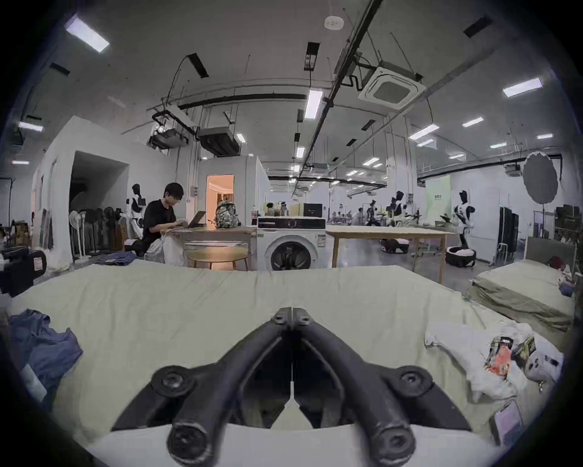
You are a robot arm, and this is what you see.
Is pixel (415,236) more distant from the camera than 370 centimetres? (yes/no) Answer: No
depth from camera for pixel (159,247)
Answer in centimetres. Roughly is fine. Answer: 141 centimetres
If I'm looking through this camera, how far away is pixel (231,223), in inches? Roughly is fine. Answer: 63 inches
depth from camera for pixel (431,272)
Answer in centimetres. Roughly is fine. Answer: 236 centimetres
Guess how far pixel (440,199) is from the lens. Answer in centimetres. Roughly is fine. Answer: 352 centimetres
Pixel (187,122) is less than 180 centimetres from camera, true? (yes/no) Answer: No
